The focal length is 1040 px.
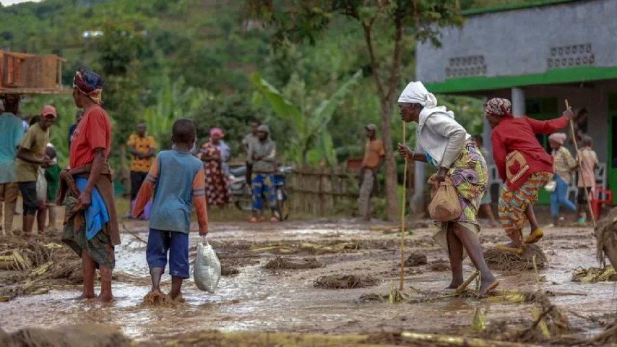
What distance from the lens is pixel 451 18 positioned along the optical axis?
1936 centimetres

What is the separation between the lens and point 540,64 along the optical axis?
20922 millimetres

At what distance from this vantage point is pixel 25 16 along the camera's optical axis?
2717 cm

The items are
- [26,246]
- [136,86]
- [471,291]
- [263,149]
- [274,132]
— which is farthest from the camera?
[136,86]

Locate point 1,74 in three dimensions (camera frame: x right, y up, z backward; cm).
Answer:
(-372, 120, -1262)

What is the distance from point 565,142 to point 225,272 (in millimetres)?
14051

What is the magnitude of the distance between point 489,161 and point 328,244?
367 inches

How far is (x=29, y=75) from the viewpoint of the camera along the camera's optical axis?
13.1 metres

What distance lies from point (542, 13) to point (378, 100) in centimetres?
1156

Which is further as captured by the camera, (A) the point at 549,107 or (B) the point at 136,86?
(B) the point at 136,86

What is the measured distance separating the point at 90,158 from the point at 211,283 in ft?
4.64

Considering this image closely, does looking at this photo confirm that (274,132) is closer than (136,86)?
Yes

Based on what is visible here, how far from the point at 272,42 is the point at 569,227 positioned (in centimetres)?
658

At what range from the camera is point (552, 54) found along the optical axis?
20.8m

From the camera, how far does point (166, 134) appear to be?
27109 mm

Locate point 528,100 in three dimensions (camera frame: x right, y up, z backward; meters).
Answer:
(5.04, 1.67, -23.80)

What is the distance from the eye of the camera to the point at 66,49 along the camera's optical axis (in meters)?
57.2

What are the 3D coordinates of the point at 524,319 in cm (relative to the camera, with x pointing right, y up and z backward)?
(137, -93, -662)

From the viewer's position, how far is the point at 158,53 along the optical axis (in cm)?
5247

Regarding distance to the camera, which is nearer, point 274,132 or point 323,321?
point 323,321

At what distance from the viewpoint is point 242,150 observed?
25266 millimetres

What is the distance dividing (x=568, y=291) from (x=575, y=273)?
125cm

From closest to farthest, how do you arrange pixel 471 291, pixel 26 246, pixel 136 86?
1. pixel 471 291
2. pixel 26 246
3. pixel 136 86
